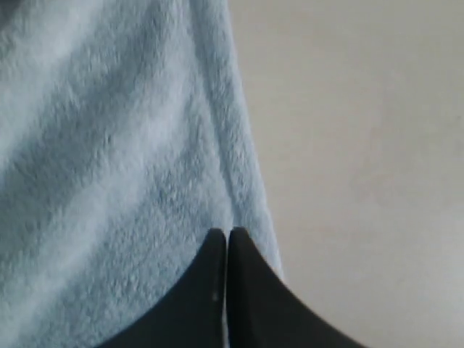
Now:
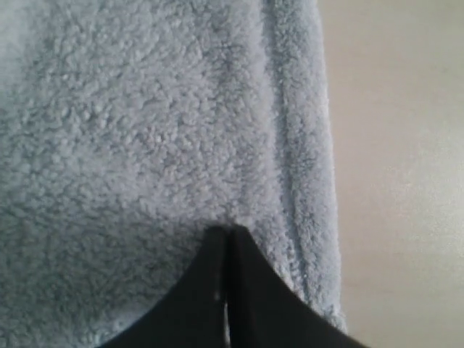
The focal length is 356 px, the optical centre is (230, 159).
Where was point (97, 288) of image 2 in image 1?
out of view
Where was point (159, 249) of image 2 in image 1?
out of view
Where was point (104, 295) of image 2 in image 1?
out of view
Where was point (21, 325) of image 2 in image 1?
out of view
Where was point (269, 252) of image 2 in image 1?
out of view
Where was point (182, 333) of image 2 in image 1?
on the gripper
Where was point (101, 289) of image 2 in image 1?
out of view
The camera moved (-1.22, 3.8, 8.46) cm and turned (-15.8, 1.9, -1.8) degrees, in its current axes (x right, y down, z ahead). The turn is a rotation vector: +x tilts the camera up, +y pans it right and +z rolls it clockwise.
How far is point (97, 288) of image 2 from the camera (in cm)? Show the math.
Match in image 1: out of view, so can't triangulate
Depth ≈ 11.3 cm
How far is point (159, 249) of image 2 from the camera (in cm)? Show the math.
Match in image 1: out of view, so can't triangulate
Depth ≈ 11.7 cm
